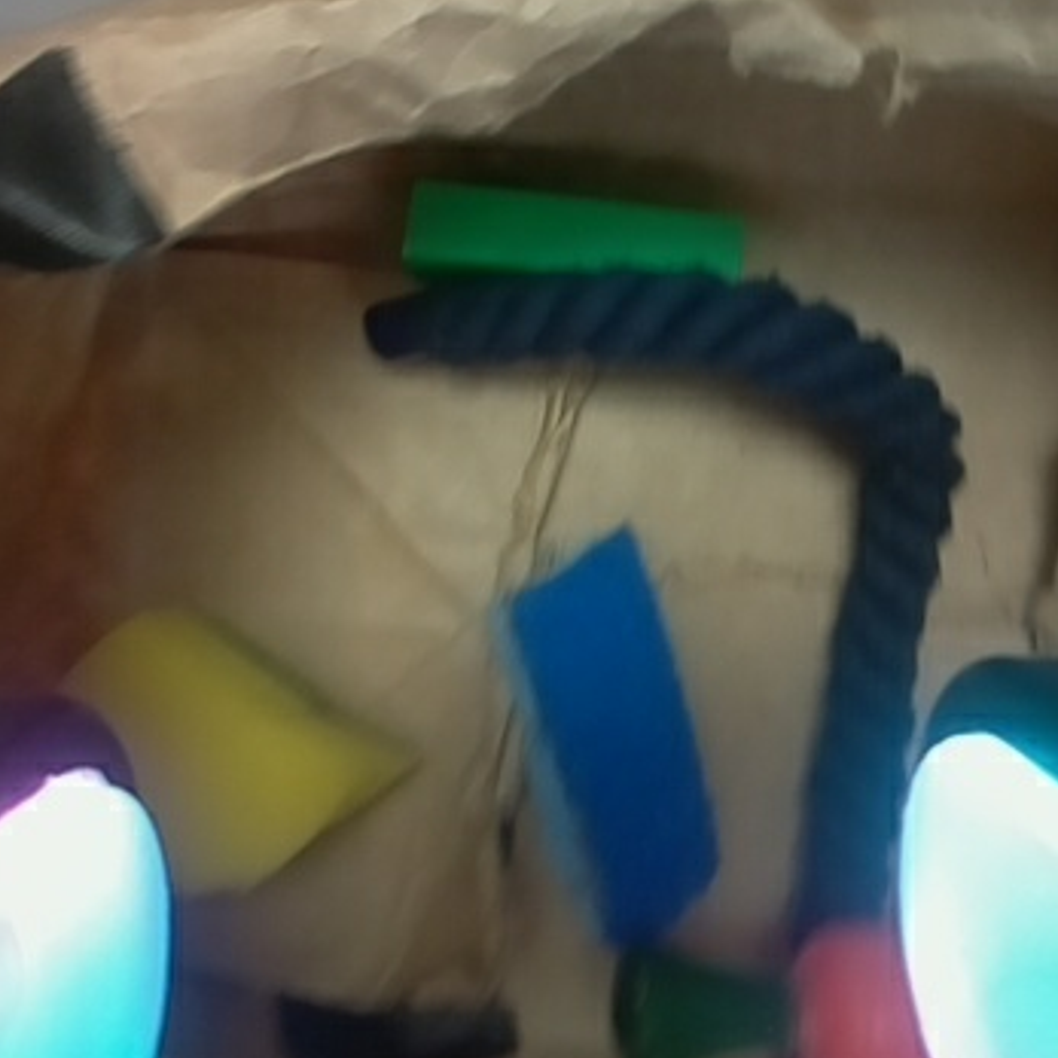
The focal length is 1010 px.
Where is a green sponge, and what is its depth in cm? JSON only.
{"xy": [574, 230], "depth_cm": 18.1}
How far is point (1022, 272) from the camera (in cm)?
19.6
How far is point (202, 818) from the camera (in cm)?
17.9
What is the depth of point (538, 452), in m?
0.206
